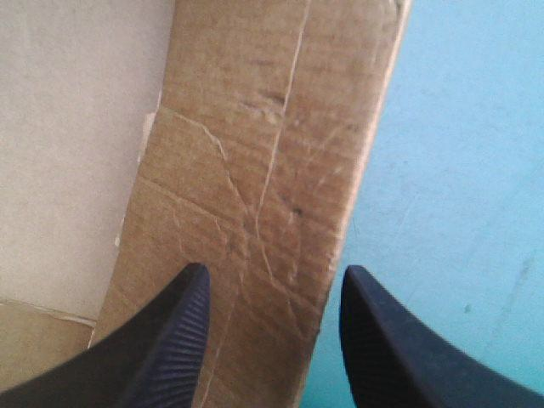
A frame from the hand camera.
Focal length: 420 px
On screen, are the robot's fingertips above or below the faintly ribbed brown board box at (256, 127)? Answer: Below.
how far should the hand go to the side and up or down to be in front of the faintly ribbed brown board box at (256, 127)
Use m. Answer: Left: 0.01 m / up: 0.04 m.
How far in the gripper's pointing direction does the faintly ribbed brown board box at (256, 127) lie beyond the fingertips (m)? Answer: 0.03 m.
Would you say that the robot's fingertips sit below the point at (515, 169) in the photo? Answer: Yes.
